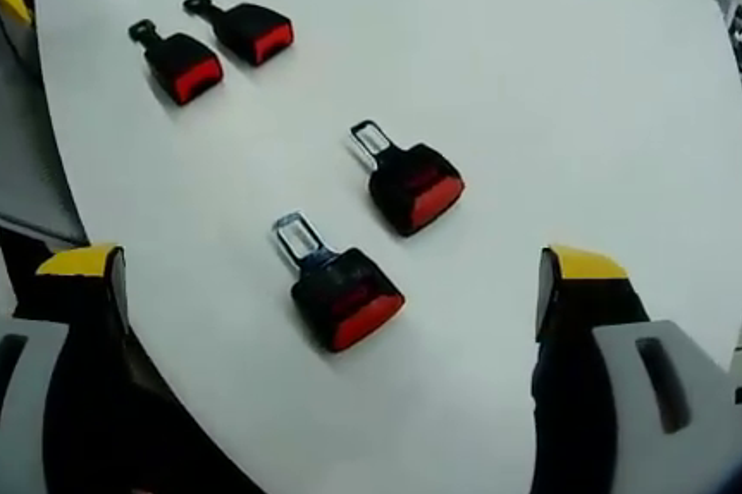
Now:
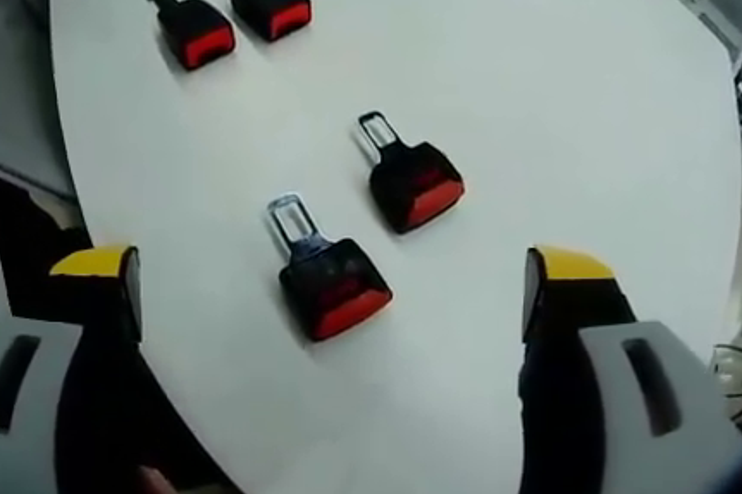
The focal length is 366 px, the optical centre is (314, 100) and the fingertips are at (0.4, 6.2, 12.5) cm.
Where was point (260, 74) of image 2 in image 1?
[250, 99]
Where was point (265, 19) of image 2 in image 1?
[249, 45]
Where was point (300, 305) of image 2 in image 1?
[314, 318]
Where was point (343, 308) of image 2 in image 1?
[356, 317]
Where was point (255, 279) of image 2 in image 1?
[267, 298]
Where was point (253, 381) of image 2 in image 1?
[278, 397]
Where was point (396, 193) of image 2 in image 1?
[396, 197]
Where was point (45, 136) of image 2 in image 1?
[52, 187]
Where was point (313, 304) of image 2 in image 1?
[326, 316]
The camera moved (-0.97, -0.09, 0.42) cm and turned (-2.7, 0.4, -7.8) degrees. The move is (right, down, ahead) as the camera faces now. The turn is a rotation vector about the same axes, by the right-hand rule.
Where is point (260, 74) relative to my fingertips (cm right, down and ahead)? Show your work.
In image 1: (250, 99)
Lens distortion: small
Corrected for the turn = (250, 99) rotated by (2.7, -0.4, 7.8) degrees = (249, 73)
Disparity in x = 249 - 260 = -11 px
Pixels from centre = 249 - 314 = -65 px
Depth = (focal length * move right - pixels from centre * move ahead) / disparity = (366 * (-0.97) - (-65) * 0.42) / (-11) = (-355.02 - (-27.3)) / (-11) = -327.72 / (-11) = 29.8 cm
Right of the camera = (x - centre x) * depth / focal length = (260 - 314) * 29.8 / 366 = -4.4 cm
Down from the camera = (y - centre y) * depth / focal length = (74 - 100) * 29.8 / 366 = -2.1 cm
From the fingertips = (right, down, depth) - fingertips = (-4.4, -2.1, 29.8) - (0.4, 6.2, 12.5) = (-4.8, -8.3, 17.3) cm
Between the fingers? no
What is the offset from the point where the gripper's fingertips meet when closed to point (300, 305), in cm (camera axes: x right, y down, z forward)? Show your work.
In image 1: (314, 318)
Lens distortion: too large to triangulate
Depth by eye ≈ 17.1 cm
Right of the camera ≈ -0.7 cm
Down from the camera ≈ 10.8 cm
From the fingertips = (right, down, depth) - fingertips = (-0.7, 10.8, 17.1) - (0.4, 6.2, 12.5) = (-1.1, 4.6, 4.6) cm
Between the fingers? no
